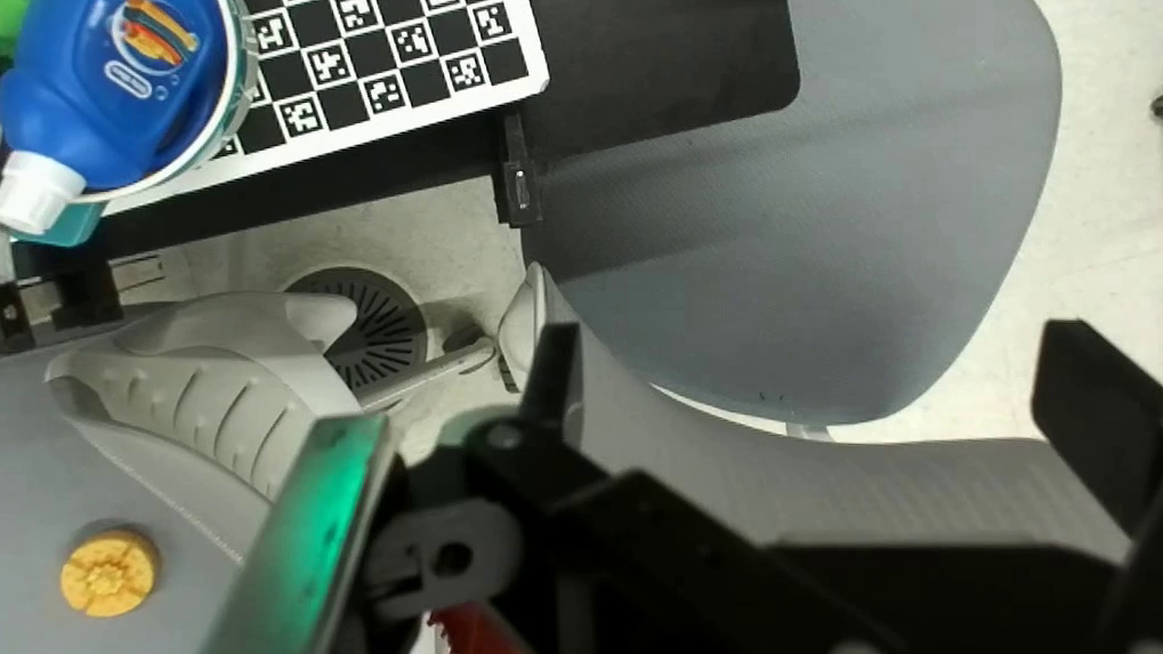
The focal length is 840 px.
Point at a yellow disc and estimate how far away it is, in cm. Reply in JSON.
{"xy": [110, 571], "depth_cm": 73.1}
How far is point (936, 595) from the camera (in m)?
0.091
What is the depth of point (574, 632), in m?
0.102
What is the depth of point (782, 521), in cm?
50.3
